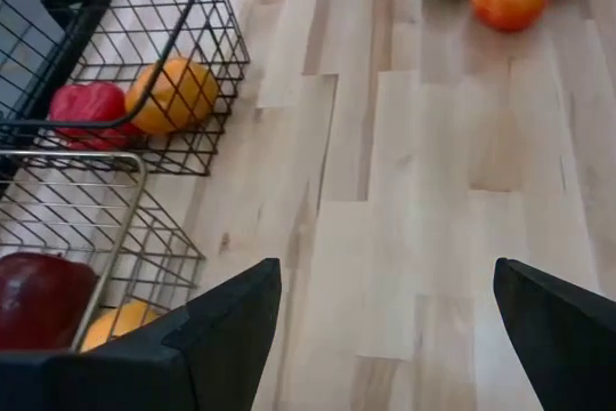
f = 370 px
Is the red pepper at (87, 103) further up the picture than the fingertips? Yes.
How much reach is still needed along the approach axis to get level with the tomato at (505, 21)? 12.4 inches.
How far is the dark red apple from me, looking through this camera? 10.7 inches.
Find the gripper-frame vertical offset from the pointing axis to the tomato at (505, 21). Up: 4.2 inches.
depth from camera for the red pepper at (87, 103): 13.7 inches.
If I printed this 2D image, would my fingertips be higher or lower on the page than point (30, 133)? Lower.
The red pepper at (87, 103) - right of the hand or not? No.
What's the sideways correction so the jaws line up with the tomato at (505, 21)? Right: 5.5 inches.
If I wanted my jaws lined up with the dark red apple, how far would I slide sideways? Left: 9.7 inches.
